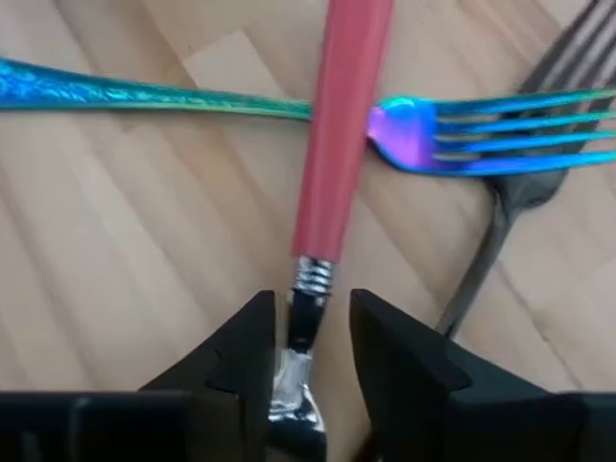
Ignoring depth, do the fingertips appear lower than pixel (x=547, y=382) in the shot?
No
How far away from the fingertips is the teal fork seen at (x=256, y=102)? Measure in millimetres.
Around 64 mm
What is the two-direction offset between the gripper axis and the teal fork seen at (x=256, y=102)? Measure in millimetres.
Left 17 mm, up 49 mm
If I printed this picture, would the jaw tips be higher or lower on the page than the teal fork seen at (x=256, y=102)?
Lower
